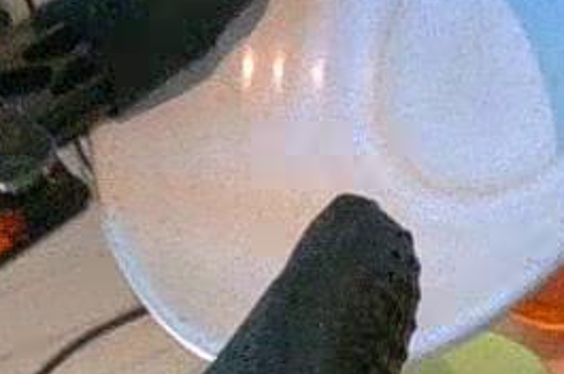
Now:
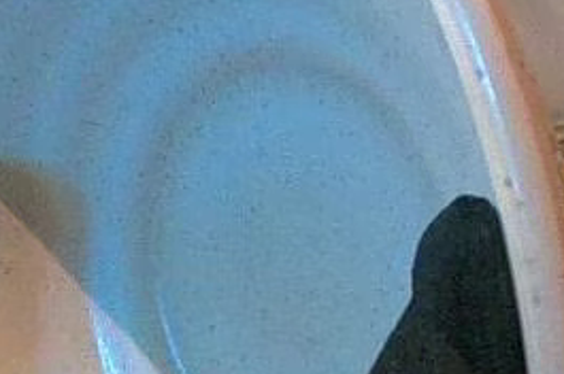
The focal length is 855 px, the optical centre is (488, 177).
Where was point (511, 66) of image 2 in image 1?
moved
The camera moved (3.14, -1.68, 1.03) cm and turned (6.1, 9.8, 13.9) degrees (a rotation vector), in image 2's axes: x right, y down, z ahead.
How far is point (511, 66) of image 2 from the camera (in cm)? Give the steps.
Same point in image 1: it moved, so can't triangulate
Estimated depth ≈ 6.1 cm
